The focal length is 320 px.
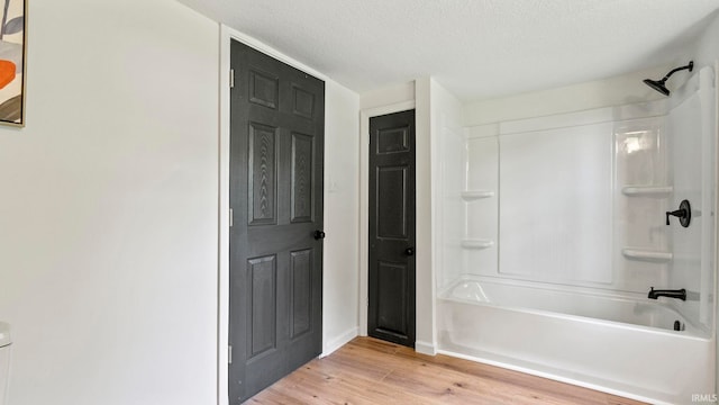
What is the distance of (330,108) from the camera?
8.84ft

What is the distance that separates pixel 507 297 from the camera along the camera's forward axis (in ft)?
10.3

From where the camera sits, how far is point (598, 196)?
2.77m

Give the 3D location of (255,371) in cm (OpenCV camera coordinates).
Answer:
(-65, 106, 204)

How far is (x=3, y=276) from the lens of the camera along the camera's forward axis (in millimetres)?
1131

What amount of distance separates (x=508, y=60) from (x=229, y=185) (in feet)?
6.84

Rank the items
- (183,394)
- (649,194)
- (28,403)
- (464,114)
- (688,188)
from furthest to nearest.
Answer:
(464,114) > (649,194) > (688,188) > (183,394) > (28,403)

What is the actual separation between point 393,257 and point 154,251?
1.86 m

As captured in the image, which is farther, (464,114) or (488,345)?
(464,114)

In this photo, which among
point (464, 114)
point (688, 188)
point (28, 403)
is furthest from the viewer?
point (464, 114)

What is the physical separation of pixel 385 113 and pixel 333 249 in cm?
130

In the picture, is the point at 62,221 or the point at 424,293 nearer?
the point at 62,221

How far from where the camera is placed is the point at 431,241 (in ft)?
8.69

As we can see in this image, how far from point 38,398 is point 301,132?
1870 millimetres

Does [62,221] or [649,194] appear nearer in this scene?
[62,221]

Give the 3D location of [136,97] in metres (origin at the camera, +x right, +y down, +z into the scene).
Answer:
(-1.02, -0.48, 1.48)

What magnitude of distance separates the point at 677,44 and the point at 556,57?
0.68m

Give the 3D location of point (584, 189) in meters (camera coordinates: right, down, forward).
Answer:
(1.96, -0.11, 2.82)

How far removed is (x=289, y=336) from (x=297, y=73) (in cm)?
188

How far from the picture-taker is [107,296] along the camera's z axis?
4.54 feet

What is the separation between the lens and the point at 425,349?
264 cm

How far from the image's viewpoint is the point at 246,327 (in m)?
1.99

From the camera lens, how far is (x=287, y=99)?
7.40 feet
